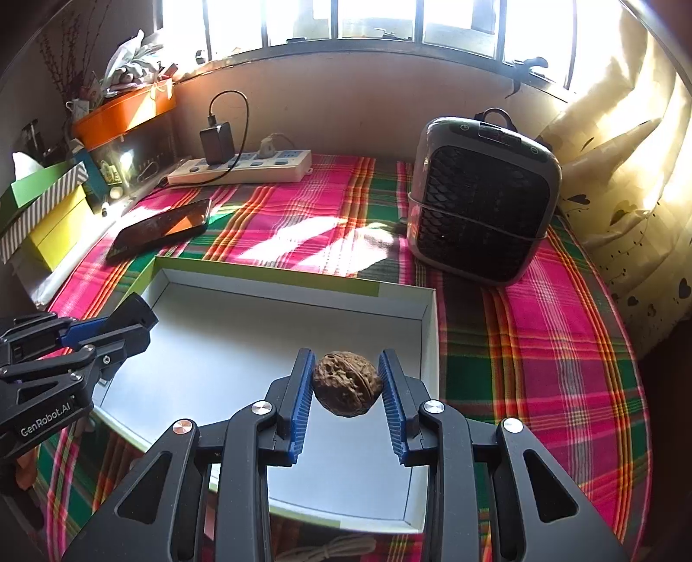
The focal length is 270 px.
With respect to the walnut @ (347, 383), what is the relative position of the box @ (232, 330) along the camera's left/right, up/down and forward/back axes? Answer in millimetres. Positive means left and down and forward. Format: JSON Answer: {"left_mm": 87, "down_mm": -6, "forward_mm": 86}
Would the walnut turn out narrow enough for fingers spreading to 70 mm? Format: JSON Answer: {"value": true}
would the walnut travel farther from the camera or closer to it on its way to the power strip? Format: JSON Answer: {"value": "farther"}
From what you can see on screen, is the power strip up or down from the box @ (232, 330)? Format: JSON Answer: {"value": "up"}
